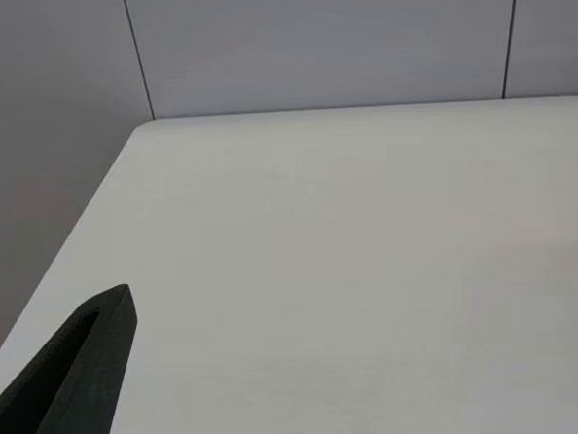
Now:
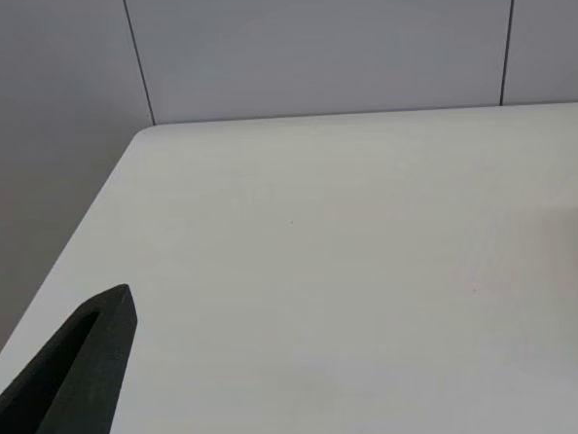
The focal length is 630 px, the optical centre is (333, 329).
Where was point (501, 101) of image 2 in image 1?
[505, 94]
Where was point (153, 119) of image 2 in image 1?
[153, 113]
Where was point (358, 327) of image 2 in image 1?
[359, 323]
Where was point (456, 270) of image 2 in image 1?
[458, 265]
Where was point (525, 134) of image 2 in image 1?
[527, 129]
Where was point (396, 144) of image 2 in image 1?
[397, 139]
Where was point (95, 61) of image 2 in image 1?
[94, 56]
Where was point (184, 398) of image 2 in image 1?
[185, 394]
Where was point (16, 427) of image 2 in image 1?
on the gripper
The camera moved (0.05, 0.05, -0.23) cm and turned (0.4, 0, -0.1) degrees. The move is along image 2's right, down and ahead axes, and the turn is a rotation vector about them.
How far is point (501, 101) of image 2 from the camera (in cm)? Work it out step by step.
Same point in image 1: (505, 94)
Lens distortion: small
With the camera's turn undone = (505, 94) rotated by (-0.4, 0, 0.1) degrees = (505, 99)
Parallax in x = 505 - 501 = 4 px, too small to triangulate
Depth: about 72.2 cm
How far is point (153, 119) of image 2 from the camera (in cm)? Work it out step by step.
Same point in image 1: (153, 113)
Lens distortion: small
With the camera's turn undone = (153, 113) rotated by (-0.4, 0, 0.1) degrees = (154, 118)
Parallax in x = 154 - 153 = 1 px, too small to triangulate
Depth: about 73.3 cm
